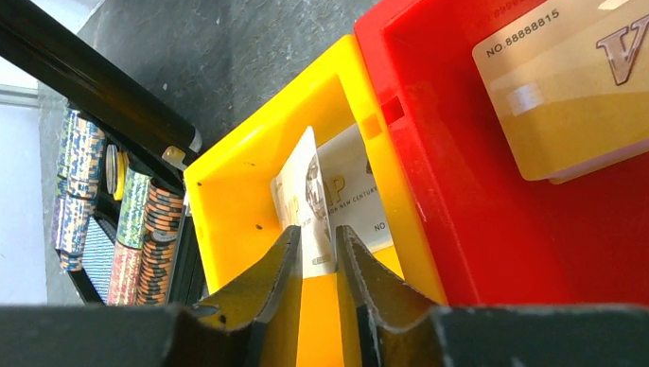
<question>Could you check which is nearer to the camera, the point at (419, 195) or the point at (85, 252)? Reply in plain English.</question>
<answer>The point at (419, 195) is nearer the lens.</answer>
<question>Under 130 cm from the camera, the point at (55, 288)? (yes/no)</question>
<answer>yes</answer>
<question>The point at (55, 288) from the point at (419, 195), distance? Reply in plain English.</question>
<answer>The distance is about 72.2 cm.</answer>
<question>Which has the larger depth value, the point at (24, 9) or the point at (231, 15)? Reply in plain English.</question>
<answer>The point at (231, 15) is more distant.</answer>
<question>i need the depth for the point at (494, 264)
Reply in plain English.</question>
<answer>It's about 11.8 cm away.</answer>
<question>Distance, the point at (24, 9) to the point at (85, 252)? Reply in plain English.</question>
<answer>33.4 cm or so.</answer>
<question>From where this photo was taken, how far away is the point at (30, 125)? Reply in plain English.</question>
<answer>The camera is 75.8 cm from the point at (30, 125).</answer>
